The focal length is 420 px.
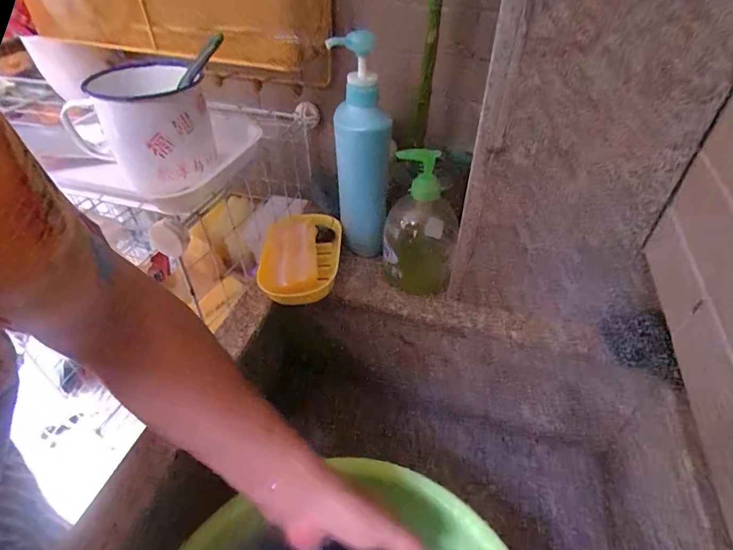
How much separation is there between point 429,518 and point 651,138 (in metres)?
0.41

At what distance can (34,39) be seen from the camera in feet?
1.74

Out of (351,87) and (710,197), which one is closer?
(710,197)

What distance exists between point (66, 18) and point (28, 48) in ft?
0.33

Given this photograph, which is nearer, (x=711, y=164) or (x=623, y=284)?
(x=711, y=164)

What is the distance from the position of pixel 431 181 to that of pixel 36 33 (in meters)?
0.53

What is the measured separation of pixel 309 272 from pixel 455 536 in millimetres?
314

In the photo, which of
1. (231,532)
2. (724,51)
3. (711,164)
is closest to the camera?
(724,51)

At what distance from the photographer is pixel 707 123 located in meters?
0.34

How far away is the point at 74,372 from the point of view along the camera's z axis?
2.660ft

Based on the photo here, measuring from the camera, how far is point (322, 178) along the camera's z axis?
65.2cm

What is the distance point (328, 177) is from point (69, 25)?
35.8 centimetres

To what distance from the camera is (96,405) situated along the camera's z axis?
0.88 meters

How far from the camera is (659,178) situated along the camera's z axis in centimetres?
37.7

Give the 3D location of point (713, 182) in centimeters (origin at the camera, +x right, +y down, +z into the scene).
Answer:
(30.0, -8.0, 36.1)

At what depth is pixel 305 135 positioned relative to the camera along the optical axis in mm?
613

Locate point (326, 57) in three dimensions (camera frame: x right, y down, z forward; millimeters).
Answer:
(-45, -247, 474)

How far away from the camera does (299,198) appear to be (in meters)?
0.69

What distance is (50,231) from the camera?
9.83 inches

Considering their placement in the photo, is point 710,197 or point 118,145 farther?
point 118,145

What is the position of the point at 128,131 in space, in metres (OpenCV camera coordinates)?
(-0.225, -0.136, 0.395)

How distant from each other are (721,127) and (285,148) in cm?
52.6

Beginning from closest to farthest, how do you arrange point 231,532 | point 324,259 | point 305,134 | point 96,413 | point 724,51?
point 724,51, point 231,532, point 324,259, point 305,134, point 96,413
